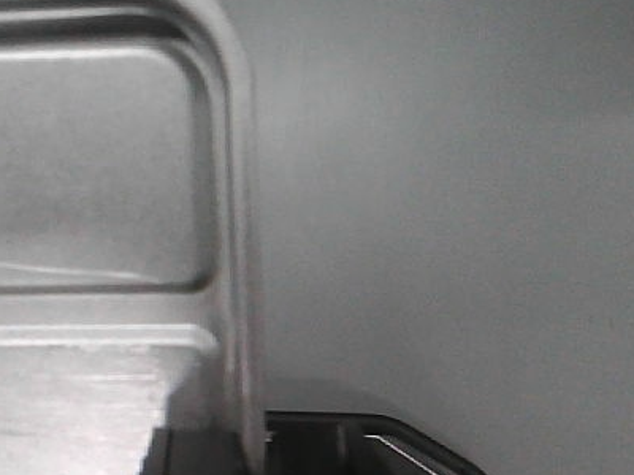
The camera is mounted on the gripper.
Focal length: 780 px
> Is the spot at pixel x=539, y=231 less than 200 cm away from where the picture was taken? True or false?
True.
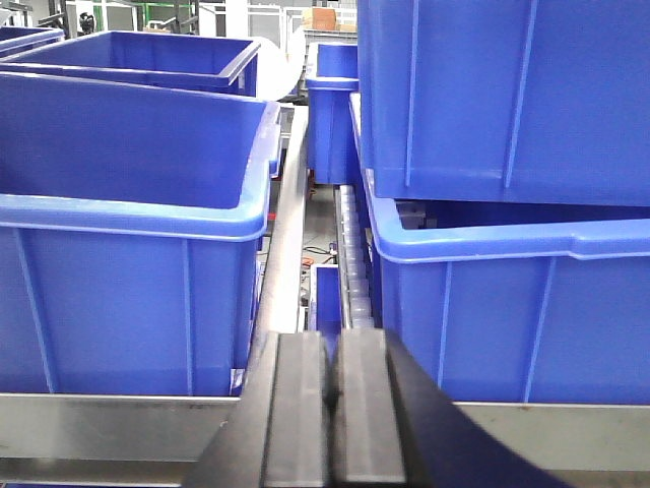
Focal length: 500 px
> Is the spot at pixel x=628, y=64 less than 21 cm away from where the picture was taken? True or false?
False.
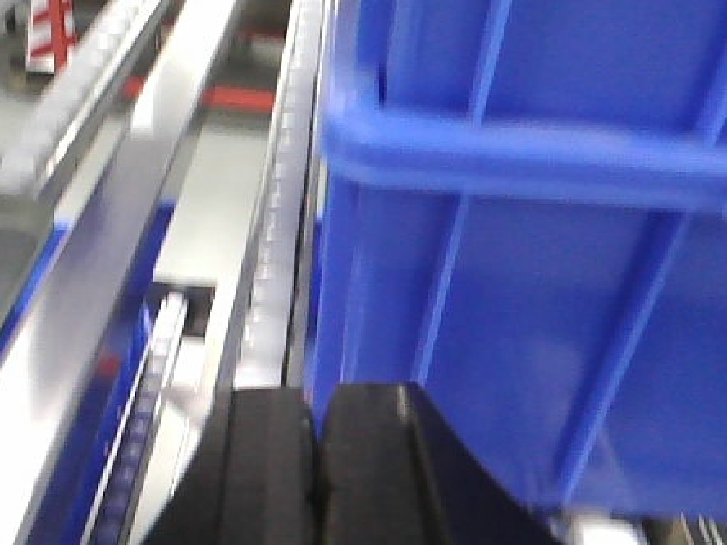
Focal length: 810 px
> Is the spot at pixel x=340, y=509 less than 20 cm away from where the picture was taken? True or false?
True.
